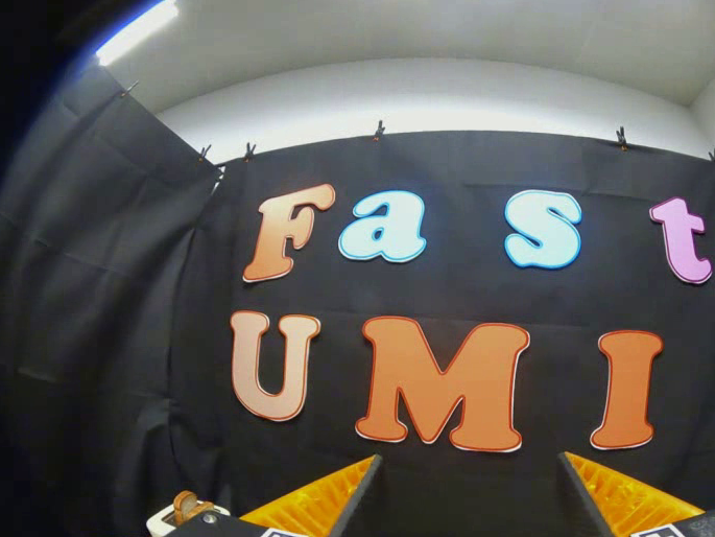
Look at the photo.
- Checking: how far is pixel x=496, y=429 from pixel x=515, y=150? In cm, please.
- approx 77.3 cm
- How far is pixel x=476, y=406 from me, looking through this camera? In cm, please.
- It's about 59.3 cm away.
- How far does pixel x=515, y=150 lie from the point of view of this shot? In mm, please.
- 779 mm or so.
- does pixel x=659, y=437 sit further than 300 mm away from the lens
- yes
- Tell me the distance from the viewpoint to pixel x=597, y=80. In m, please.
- The depth is 1.218 m.
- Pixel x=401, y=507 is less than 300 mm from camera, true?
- no
